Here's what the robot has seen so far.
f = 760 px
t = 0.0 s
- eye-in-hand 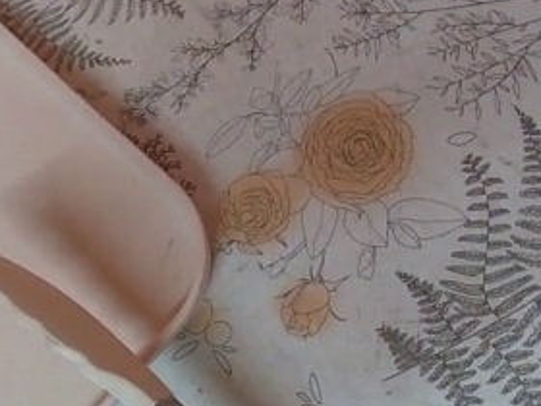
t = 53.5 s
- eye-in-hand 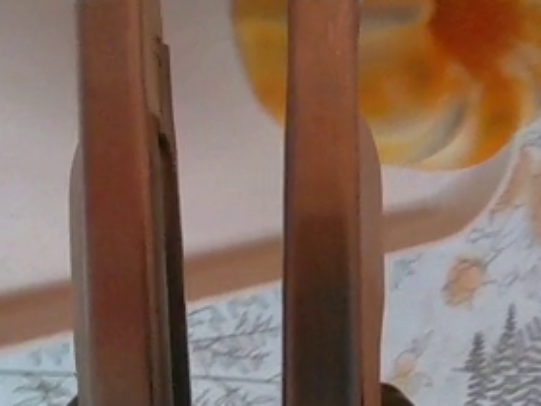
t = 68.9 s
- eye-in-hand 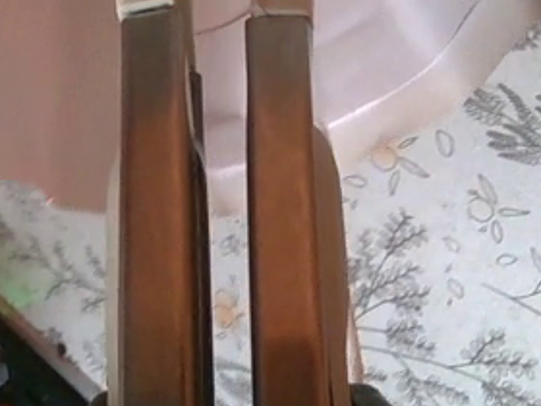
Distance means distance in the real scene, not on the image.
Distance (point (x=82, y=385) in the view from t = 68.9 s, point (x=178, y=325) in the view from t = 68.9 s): 338 millimeters
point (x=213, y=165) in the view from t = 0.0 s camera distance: 278 millimeters
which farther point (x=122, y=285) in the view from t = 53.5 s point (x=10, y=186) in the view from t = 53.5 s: Point (x=10, y=186) in the view from t = 53.5 s
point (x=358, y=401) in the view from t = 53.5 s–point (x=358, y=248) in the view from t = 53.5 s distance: 15 millimeters
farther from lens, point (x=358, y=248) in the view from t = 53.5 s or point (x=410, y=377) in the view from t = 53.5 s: Point (x=410, y=377) in the view from t = 53.5 s
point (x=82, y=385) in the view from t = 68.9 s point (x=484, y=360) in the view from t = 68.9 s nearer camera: Point (x=484, y=360) in the view from t = 68.9 s
